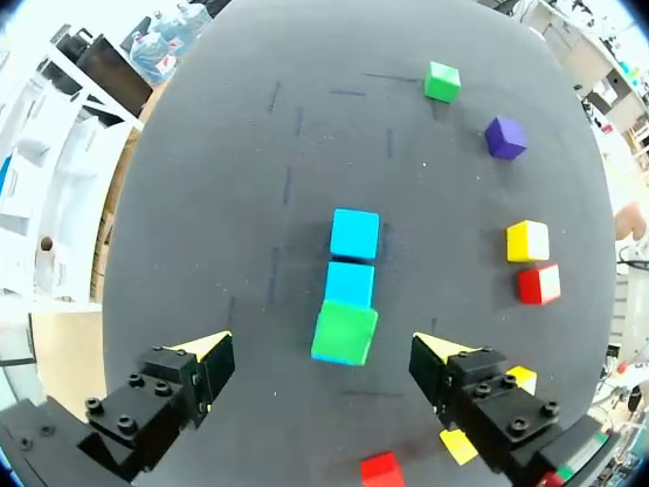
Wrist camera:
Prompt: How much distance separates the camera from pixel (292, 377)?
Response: 6.9 in

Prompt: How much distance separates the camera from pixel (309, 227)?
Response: 7.7 in

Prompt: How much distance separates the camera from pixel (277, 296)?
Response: 7.4 in

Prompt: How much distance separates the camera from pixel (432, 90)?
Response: 7.7 in

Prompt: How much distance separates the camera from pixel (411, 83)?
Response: 8.3 in

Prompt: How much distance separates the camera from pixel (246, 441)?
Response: 6.6 in

